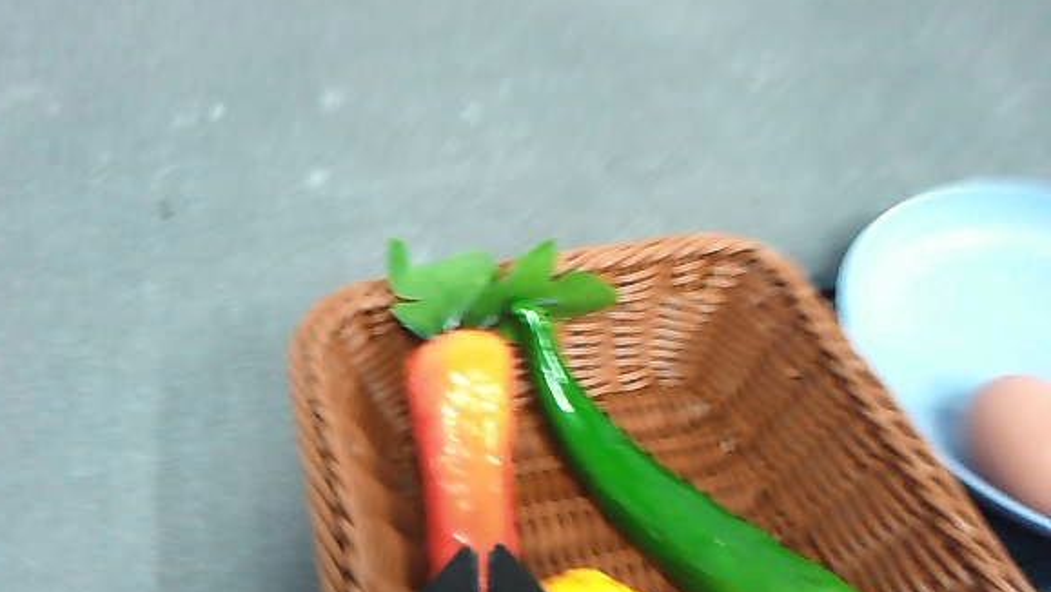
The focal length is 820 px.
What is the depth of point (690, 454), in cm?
33.5
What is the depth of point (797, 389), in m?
0.31
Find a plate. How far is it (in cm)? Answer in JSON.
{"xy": [944, 282], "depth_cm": 41.4}
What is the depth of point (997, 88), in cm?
54.6
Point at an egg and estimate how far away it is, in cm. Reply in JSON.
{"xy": [1008, 414], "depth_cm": 32.3}
